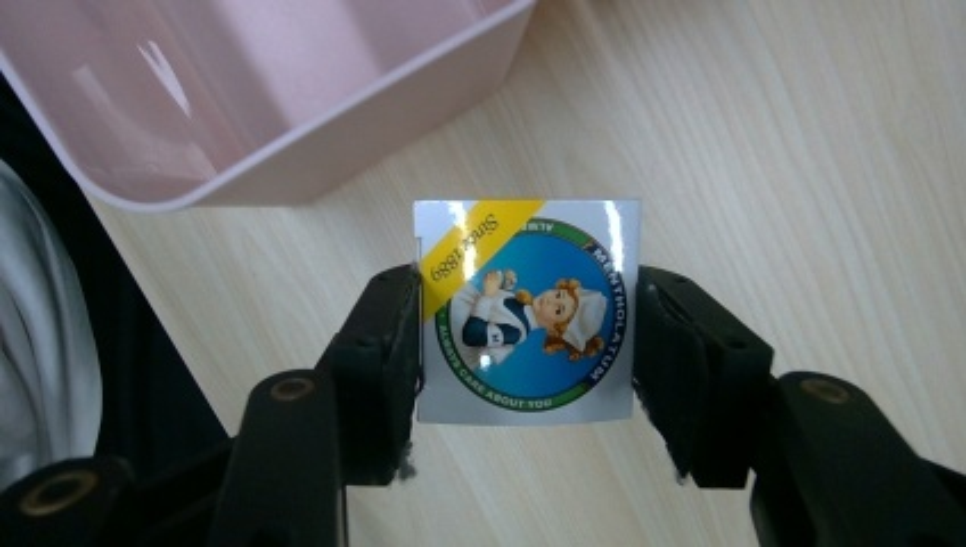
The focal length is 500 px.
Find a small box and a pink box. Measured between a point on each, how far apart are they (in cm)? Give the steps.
Small box: pixel (527, 260), depth ≈ 9.7 cm
Pink box: pixel (206, 101), depth ≈ 25.6 cm
Difference across the image ≈ 17.6 cm
Depth difference = 25.6 - 9.7 = 15.9 cm
Distance = √(difference across the image² + depth difference²) = √(17.6² + 15.9²) = 23.7 cm
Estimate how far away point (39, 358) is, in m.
0.300
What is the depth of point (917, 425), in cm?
30.0
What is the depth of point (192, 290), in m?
0.268
